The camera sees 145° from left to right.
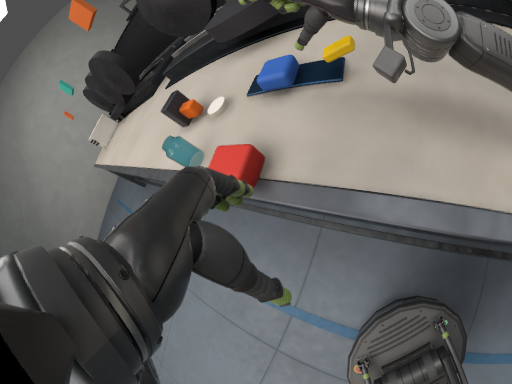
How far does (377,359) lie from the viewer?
0.488 m

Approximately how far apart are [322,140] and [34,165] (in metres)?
5.255

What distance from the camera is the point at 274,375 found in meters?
0.864

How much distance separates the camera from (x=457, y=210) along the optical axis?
5.90 inches

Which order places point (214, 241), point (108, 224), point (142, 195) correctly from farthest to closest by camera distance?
1. point (108, 224)
2. point (142, 195)
3. point (214, 241)

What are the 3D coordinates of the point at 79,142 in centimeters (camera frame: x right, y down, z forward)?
(-393.7, -110.4, 321.0)

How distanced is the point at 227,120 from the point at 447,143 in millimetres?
453

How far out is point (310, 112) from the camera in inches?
13.12

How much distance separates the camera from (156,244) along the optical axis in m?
0.072

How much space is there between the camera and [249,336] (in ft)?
3.495

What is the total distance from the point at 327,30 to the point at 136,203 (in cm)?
317.1

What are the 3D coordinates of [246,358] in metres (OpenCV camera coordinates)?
(-0.062, 1.083, 1.005)

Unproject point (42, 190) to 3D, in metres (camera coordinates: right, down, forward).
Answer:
(-4.600, -0.032, 2.611)

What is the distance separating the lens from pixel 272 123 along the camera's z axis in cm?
37.7

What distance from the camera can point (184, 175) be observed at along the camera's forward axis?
120mm

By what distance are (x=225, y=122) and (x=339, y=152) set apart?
11.90 inches

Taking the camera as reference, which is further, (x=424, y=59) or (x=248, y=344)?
(x=248, y=344)

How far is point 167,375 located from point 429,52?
2.494 metres

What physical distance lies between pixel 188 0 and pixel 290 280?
1.532m

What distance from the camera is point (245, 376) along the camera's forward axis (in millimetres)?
946

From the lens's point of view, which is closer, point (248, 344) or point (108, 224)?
point (248, 344)

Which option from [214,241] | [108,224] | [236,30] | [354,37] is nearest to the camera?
[214,241]

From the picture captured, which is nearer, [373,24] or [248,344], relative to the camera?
[373,24]
